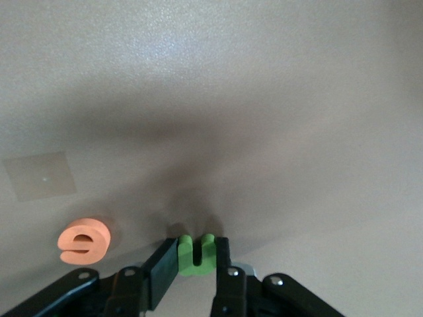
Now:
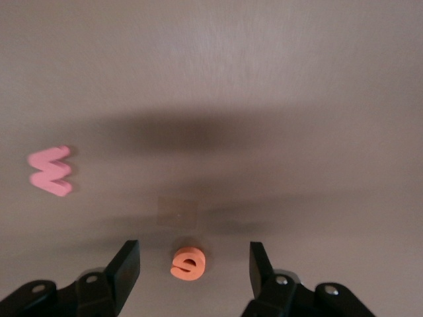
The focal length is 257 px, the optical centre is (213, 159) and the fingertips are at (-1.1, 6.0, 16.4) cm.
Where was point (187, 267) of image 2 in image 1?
[83, 247]
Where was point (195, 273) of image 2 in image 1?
[96, 252]
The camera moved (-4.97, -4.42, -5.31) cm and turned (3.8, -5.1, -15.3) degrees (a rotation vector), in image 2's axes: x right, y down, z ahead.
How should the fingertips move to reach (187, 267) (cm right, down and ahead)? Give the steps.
In image 1: (83, 247)
Lens distortion: small
Corrected for the turn = (83, 247) rotated by (-3.8, 5.1, 15.3) degrees = (88, 228)
Parallax in x = 88 - 187 = -99 px
Pixels from centre = 88 - 213 = -125 px
Depth = (focal length * move right - pixels from centre * move ahead) / parallax = (257 * (-4.97) - (-125) * (-5.31)) / (-99) = (-1277.29 - 663.75) / (-99) = -1941.04 / (-99) = 19.6 cm
Right of the camera = (x - centre x) * depth / focal length = (187 - 213) * 19.6 / 257 = -2.0 cm
Down from the camera = (y - centre y) * depth / focal length = (267 - 159) * 19.6 / 257 = 8.2 cm
Offset = (right, down, depth) - fingertips = (-2.0, 8.2, 19.6) - (-1.1, 6.0, 16.4) = (-0.9, 2.2, 3.2) cm
If I closed now, would that point be between the fingertips? no
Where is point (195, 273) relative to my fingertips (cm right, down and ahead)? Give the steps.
In image 1: (96, 252)
Lens distortion: small
Corrected for the turn = (96, 252) rotated by (-3.8, 5.1, 15.3) degrees = (98, 236)
Parallax in x = 98 - 195 = -97 px
Pixels from centre = 98 - 213 = -115 px
Depth = (focal length * move right - pixels from centre * move ahead) / parallax = (257 * (-4.97) - (-115) * (-5.31)) / (-97) = (-1277.29 - 610.65) / (-97) = -1887.94 / (-97) = 19.5 cm
Right of the camera = (x - centre x) * depth / focal length = (195 - 213) * 19.5 / 257 = -1.4 cm
Down from the camera = (y - centre y) * depth / focal length = (273 - 159) * 19.5 / 257 = 8.6 cm
Offset = (right, down, depth) - fingertips = (-1.4, 8.6, 19.5) - (-1.1, 6.0, 16.4) = (-0.3, 2.6, 3.1) cm
If I closed now, would that point be between the fingertips? no
